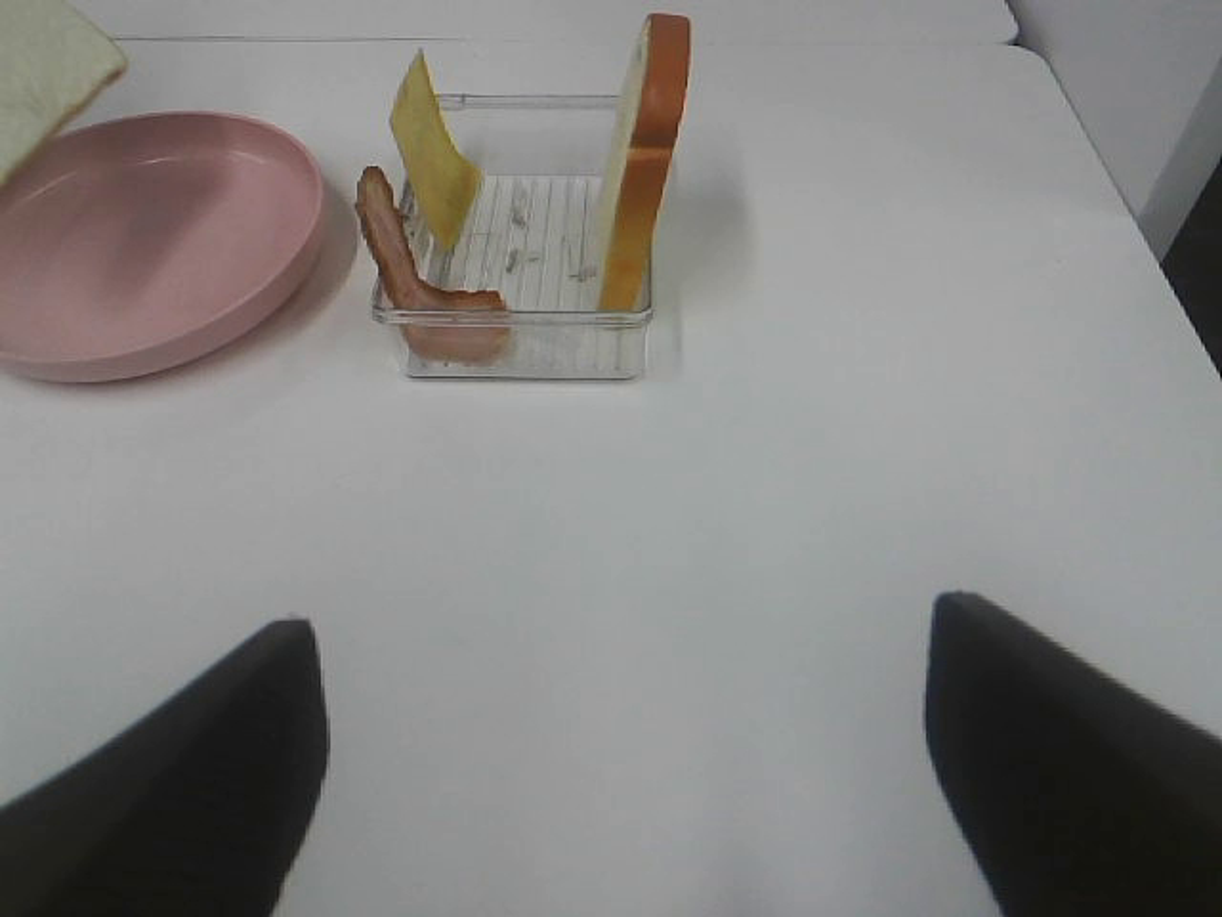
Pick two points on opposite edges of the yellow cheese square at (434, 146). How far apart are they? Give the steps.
Real size ≈ 9.2 cm
Edge pixels: (407, 68), (462, 227)
Size in the image = sqrt((462 - 407)^2 + (227 - 68)^2) = 168 px
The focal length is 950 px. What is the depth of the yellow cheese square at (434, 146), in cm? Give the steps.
Distance from the camera = focal length * real size / size in the image = 950 * 9.2 / 168 = 52.0 cm
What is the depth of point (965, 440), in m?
0.449
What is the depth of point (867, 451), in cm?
44.6
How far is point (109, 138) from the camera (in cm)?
57.5
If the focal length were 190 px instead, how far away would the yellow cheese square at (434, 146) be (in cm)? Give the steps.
Distance from the camera = focal length * real size / size in the image = 190 * 9.2 / 168 = 10.4 cm
